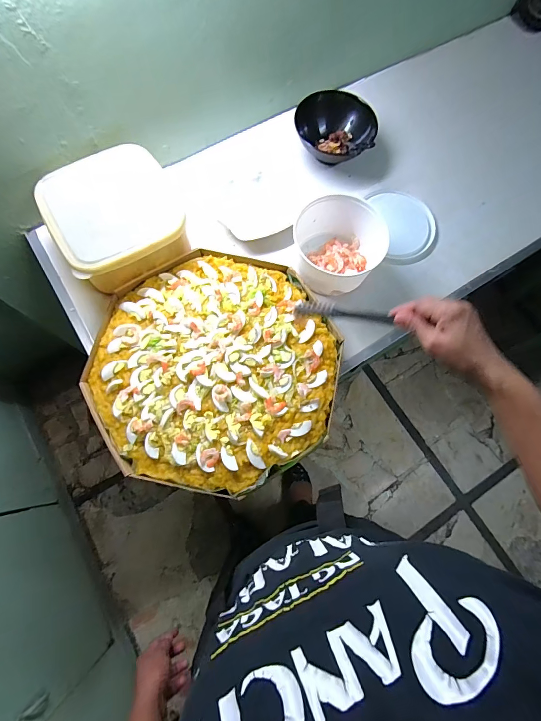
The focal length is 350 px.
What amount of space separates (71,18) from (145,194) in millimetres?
226

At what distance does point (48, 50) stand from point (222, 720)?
0.743m

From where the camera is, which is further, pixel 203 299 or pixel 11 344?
pixel 11 344

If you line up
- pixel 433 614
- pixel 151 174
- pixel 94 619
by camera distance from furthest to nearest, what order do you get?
pixel 94 619, pixel 151 174, pixel 433 614

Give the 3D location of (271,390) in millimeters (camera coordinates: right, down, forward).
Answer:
(2, 48, 563)

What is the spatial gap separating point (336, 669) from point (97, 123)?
779 mm

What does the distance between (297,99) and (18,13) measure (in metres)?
0.517

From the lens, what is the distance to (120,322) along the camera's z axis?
1.951ft

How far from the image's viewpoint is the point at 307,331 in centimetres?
60.1

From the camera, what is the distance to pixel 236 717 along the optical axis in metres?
0.190

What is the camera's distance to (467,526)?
1.197 m

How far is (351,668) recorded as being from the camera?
0.638 feet

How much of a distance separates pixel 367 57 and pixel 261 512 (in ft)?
4.140

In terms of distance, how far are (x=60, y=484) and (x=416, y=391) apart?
1320 millimetres

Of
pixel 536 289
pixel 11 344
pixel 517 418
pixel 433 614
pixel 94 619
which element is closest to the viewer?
pixel 433 614

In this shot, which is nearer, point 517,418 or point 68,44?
point 517,418

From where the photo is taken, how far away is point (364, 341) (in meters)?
0.641

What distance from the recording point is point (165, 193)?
621 millimetres

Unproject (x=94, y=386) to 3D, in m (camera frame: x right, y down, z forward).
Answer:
(-0.285, 0.042, 0.563)

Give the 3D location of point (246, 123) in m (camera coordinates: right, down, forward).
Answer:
(-0.053, -0.517, 0.756)

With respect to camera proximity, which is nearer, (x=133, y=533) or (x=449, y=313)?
(x=449, y=313)

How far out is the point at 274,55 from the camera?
69.2 centimetres

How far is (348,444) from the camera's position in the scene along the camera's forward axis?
1.276 m
